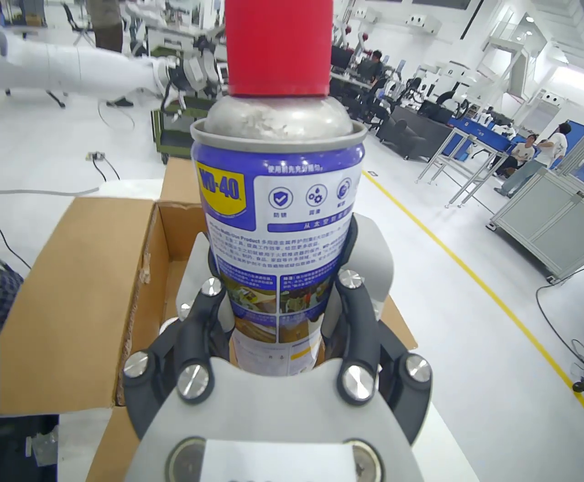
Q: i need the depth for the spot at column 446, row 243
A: 201 centimetres
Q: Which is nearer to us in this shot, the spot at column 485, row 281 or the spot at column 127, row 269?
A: the spot at column 127, row 269
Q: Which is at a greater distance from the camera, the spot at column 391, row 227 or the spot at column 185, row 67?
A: the spot at column 391, row 227
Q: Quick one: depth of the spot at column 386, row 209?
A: 221 centimetres
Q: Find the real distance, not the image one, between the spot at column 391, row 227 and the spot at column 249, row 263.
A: 217 centimetres
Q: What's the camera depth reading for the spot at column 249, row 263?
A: 8 centimetres
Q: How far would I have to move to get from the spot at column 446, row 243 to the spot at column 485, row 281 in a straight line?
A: 45 centimetres
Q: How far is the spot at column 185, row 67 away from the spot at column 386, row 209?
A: 219 centimetres
